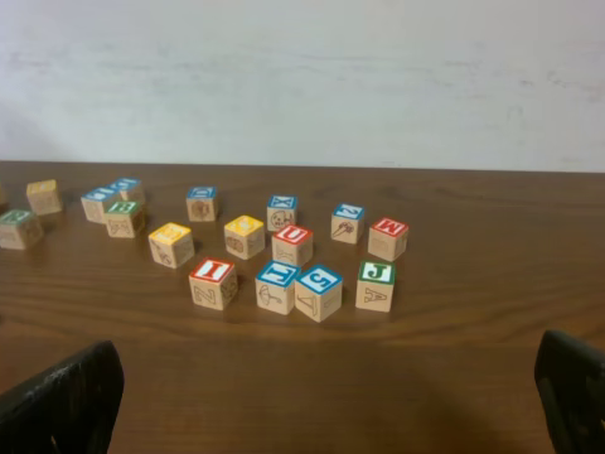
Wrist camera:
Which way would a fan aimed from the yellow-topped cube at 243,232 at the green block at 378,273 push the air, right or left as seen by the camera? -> right
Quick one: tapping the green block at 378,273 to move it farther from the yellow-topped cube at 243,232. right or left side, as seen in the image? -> left
